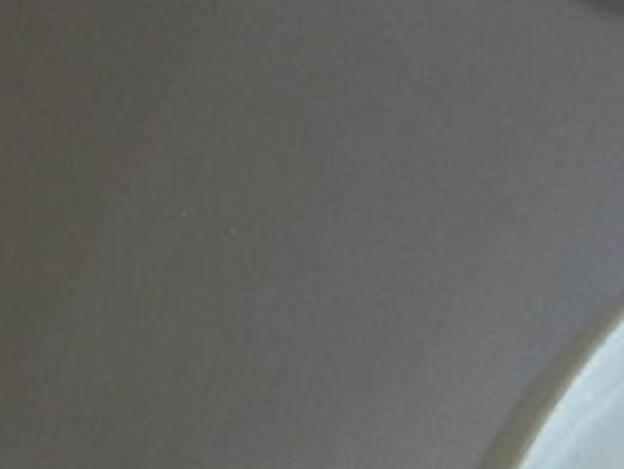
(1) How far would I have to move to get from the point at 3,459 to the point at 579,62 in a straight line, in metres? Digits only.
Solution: 0.266
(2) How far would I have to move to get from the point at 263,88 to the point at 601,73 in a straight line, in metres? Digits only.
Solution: 0.154
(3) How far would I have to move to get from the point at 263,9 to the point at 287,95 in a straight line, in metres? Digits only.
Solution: 0.029
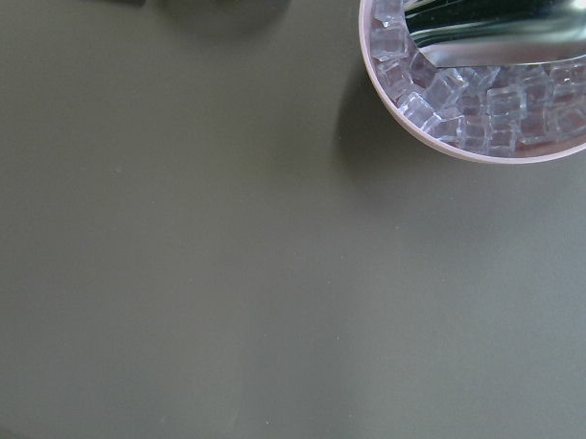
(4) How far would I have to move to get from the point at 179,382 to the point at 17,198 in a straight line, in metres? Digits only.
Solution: 0.237
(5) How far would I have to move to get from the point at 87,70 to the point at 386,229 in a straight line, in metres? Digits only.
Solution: 0.325
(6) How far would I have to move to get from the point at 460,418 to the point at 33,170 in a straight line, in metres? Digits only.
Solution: 0.448
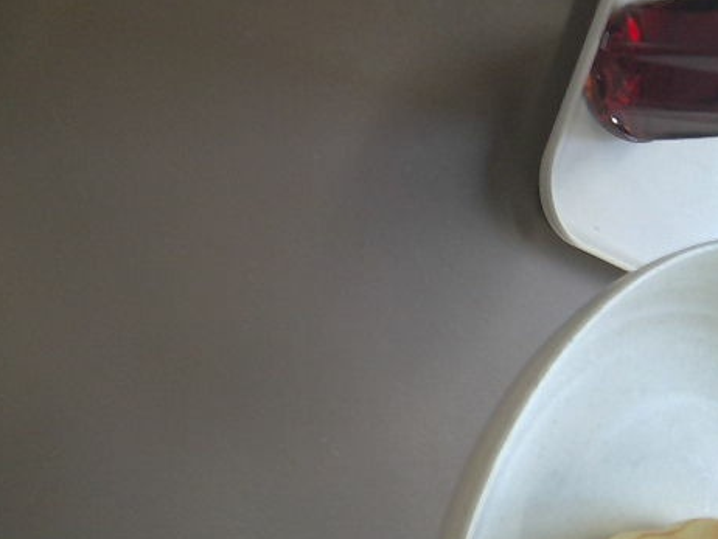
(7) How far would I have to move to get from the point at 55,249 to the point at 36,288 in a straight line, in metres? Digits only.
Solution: 0.014
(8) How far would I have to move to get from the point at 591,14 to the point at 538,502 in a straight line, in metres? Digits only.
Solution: 0.242
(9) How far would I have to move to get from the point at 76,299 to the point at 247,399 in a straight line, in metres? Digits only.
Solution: 0.073
